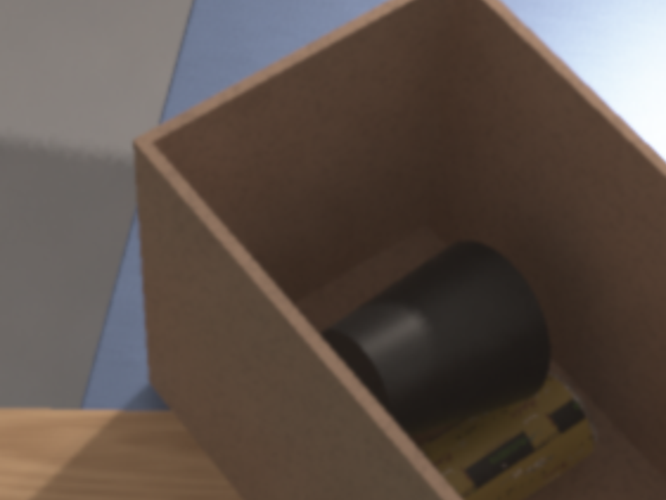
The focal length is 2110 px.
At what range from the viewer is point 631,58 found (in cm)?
133.4

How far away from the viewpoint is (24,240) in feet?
6.780

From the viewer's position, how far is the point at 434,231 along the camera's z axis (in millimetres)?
1243

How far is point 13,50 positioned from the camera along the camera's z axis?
2206mm

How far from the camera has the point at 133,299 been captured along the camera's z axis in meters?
1.215
